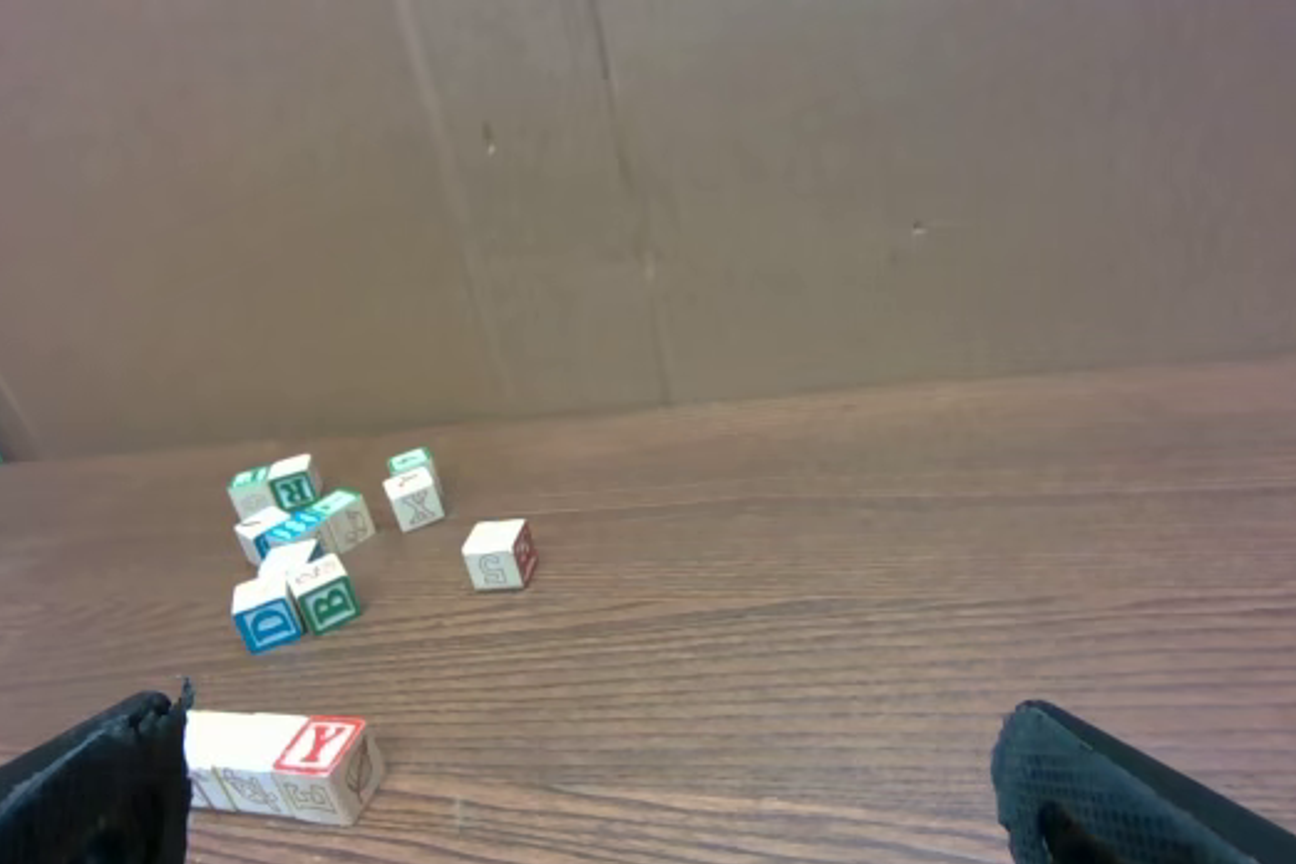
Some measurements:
[request] To stop the T-lettered cube at (500, 547) from being pushed sideways into the letter cube at (266, 621), which side of the T-lettered cube at (500, 547) should a stopper go on, left or right, as the camera sees it?
a) left
b) right
[reply] a
[request] If a flashlight at the letter cube at (266, 621) were aimed straight at the T-lettered cube at (500, 547), which way across the photo would its beam point, left or right?
a) right
b) left
[reply] a
